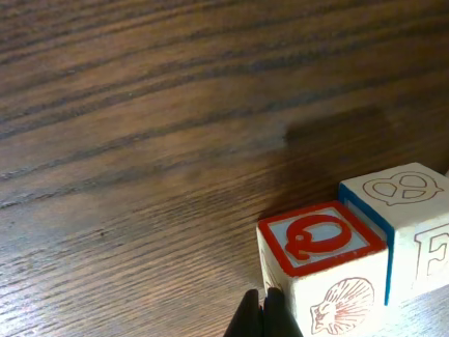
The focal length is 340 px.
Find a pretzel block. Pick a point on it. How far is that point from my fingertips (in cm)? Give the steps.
Where the fingertips would meet: at (263, 306), depth ≈ 9.5 cm
Pretzel block: at (416, 207), depth ≈ 9.5 cm
Ahead = object depth − fingertip depth = 9.5 − 9.5 = 0.0 cm
Right of the fingertips ≈ 4.3 cm
Down from the fingertips ≈ -2.8 cm
Distance = √(ahead² + right² + down²) = √(0.0² + 4.3² + (-2.8)²) = 5.1 cm
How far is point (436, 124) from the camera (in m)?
0.12
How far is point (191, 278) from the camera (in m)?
0.11
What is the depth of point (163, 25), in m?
0.08
